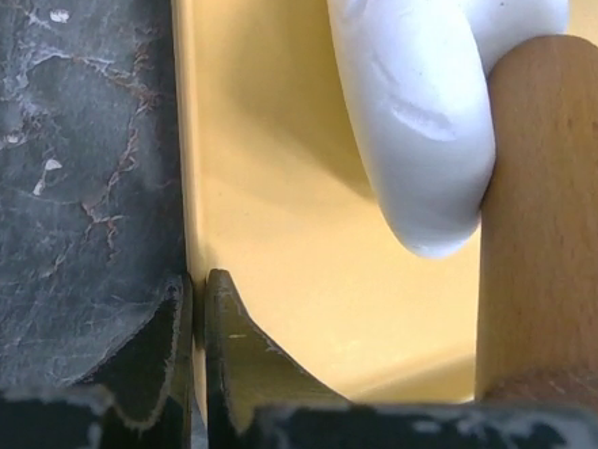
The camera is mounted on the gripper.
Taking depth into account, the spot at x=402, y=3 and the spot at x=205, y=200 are 6.3 centimetres apart.
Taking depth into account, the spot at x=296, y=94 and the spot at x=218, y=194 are 3.2 centimetres apart.
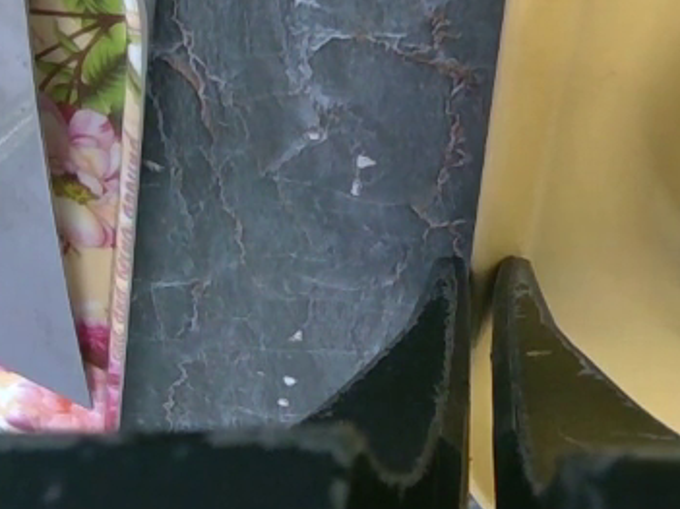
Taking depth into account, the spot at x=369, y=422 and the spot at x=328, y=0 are 7.8 centimetres apart.
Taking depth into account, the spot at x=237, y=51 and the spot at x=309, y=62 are 1.3 centimetres apart.
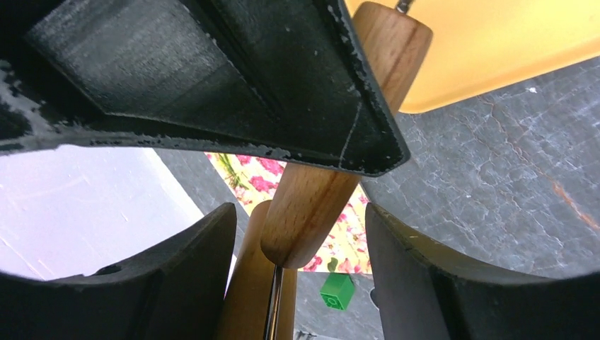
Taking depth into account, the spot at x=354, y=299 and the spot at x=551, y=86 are 38.9 centimetres apart.
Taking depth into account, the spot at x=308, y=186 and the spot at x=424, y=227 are 27.2 centimetres apart.
